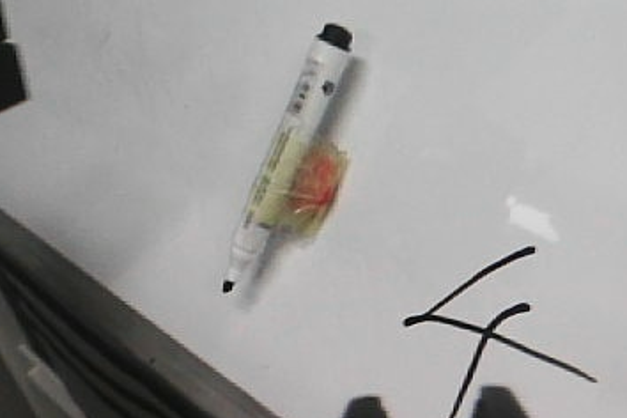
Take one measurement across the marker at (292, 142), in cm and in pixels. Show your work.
Actual size ≈ 12.7 cm
Edges: (233, 287), (340, 27)
Size in pixels = √((340 - 233)² + (287 - 27)²) = 281 px
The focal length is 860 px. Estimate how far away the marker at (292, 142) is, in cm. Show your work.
Depth = focal length · actual size / size in pixels = 860 · 12.7 / 281 = 38.9 cm
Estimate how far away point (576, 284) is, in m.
0.312
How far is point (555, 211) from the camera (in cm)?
32.0
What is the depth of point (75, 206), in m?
0.515
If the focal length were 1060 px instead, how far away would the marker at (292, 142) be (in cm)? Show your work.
Depth = focal length · actual size / size in pixels = 1060 · 12.7 / 281 = 47.9 cm
